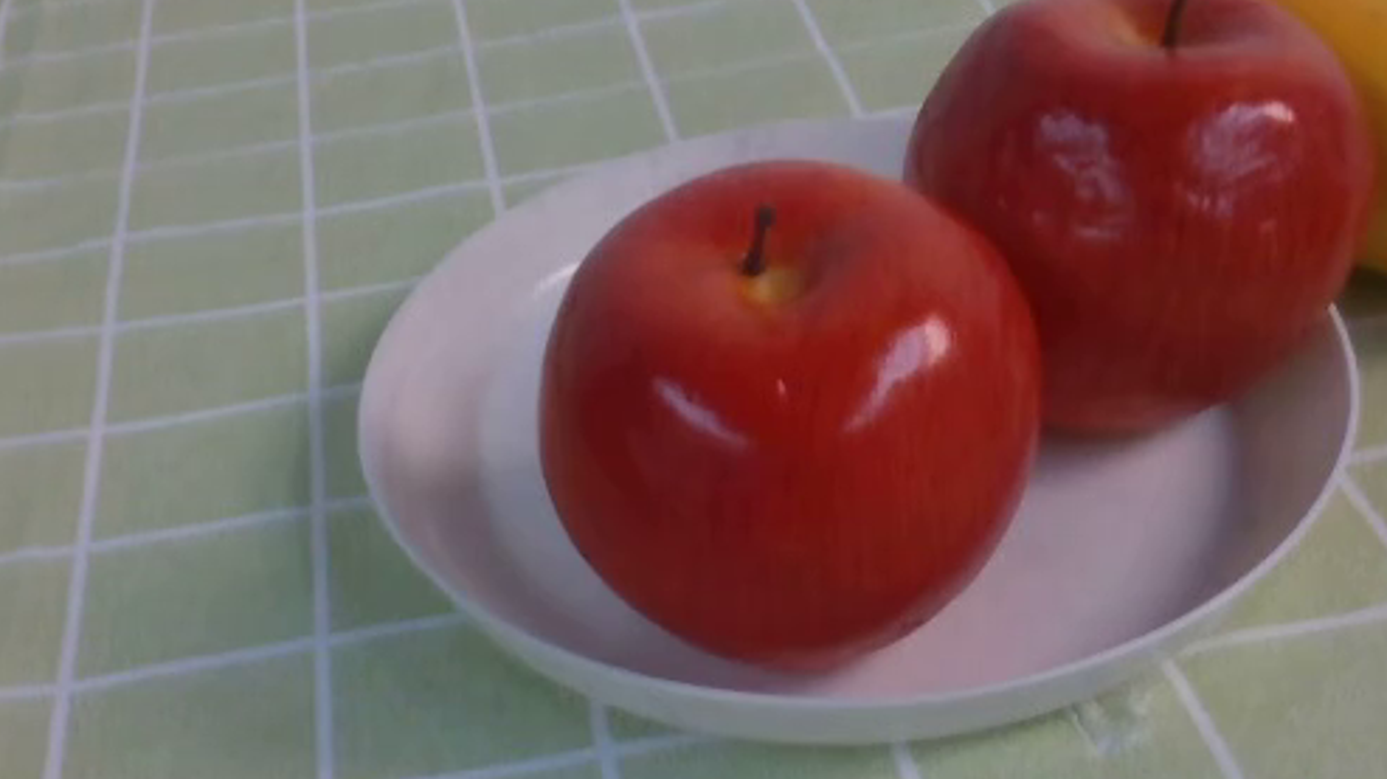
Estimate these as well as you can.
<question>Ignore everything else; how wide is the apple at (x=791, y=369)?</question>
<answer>7.7 centimetres</answer>
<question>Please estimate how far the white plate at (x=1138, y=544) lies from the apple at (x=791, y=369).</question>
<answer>9.7 centimetres</answer>
